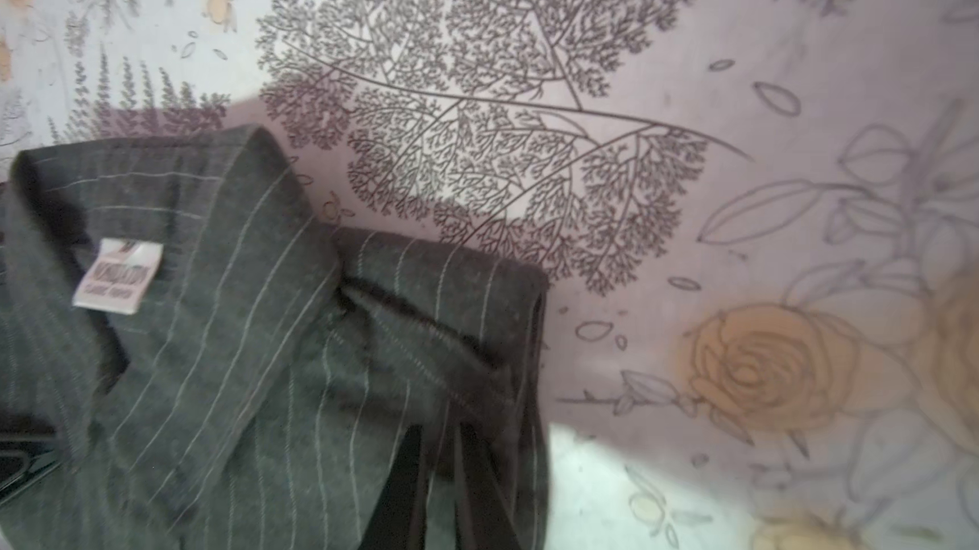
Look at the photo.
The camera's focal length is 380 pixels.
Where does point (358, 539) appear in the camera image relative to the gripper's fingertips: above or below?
below
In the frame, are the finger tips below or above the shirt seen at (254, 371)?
below
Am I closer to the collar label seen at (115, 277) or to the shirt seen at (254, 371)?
shirt
